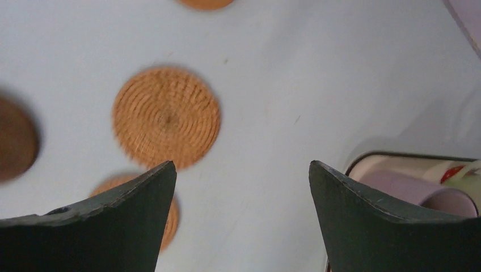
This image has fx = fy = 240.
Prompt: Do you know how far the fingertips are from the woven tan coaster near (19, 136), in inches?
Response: 9 inches

